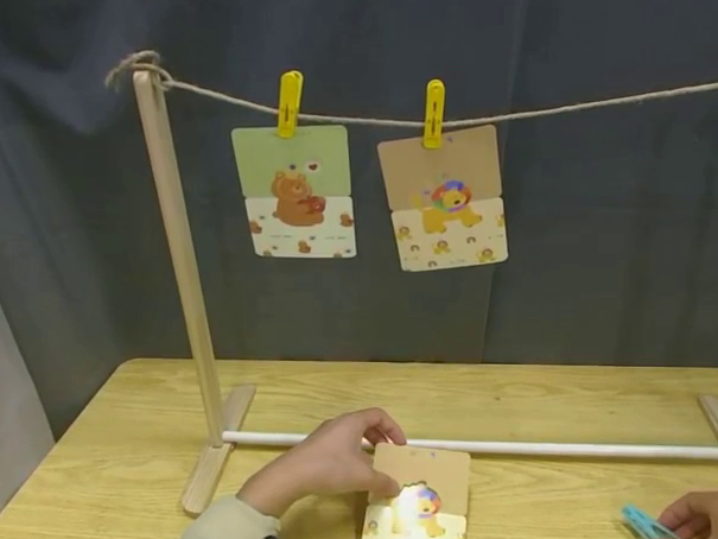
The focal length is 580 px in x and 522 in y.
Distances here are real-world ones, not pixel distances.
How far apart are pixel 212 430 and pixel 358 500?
0.641ft

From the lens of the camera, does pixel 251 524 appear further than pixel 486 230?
No

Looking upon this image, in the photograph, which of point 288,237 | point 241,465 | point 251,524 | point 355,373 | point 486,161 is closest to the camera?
point 251,524

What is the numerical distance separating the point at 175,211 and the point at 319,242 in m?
0.135

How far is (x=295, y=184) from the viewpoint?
51.2cm

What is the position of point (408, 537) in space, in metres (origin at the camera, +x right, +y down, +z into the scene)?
(0.047, 0.282, 0.535)

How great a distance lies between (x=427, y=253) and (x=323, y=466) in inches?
8.97

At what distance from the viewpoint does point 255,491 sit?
0.476 m

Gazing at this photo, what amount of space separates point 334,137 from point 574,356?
1.650 feet

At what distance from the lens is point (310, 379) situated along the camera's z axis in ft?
2.668

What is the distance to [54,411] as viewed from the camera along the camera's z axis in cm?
74.4

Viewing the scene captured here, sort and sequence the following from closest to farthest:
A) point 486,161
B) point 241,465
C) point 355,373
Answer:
point 486,161 < point 241,465 < point 355,373

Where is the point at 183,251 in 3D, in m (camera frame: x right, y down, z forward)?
(-0.167, -0.019, 0.556)

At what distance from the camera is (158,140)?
505 mm

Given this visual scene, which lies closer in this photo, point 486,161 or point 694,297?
point 486,161

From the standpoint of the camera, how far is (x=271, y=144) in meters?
0.498

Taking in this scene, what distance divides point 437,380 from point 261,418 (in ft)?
0.788

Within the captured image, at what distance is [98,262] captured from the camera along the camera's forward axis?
2.485 feet

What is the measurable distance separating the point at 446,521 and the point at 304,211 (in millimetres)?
354

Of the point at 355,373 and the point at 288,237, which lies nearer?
the point at 288,237

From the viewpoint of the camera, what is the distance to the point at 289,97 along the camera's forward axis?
46.9 centimetres

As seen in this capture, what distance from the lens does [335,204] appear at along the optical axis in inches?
20.36

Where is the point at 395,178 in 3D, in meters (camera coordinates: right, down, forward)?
(0.031, -0.086, 0.500)
